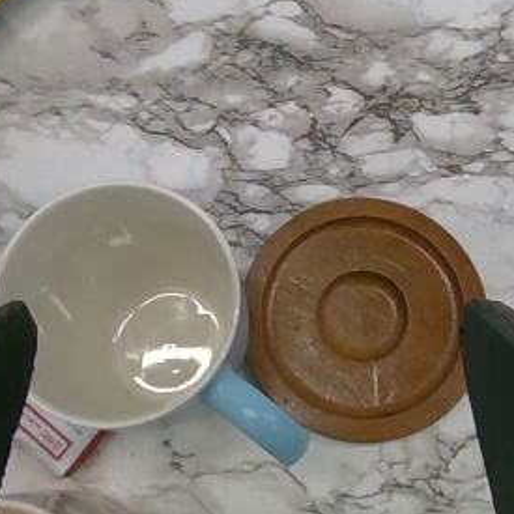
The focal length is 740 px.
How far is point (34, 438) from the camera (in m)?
0.311
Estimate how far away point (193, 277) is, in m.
0.324
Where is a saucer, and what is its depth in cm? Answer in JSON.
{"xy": [363, 318], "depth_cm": 32.8}
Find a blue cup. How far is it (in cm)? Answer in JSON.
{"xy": [122, 301], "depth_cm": 32.5}
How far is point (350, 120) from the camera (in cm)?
36.5
